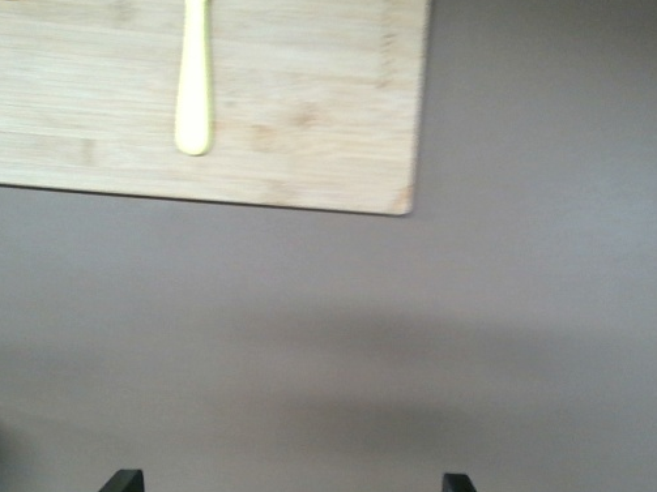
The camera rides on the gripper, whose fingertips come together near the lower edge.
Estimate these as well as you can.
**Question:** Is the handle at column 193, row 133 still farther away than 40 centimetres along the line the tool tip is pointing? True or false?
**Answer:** false

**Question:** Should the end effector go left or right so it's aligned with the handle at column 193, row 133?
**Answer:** left

